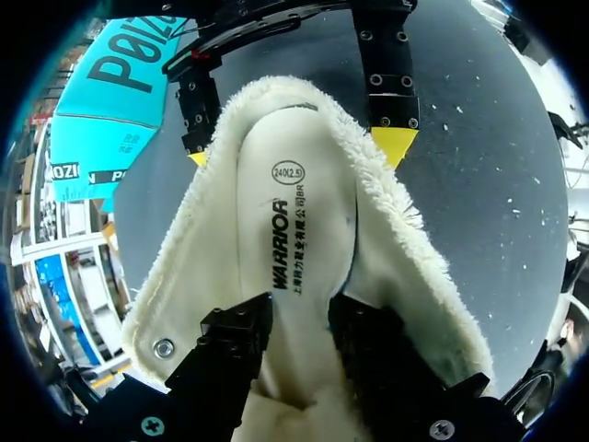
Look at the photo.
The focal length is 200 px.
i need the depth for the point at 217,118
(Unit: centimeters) The camera is 8.3cm from the point at 217,118.
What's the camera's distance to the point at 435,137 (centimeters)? Somewhere near 8.4cm.
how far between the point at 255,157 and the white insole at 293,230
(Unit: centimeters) 4.3cm
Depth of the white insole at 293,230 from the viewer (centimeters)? That's 9.9cm.
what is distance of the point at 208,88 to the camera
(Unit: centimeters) It's 7.2cm away.
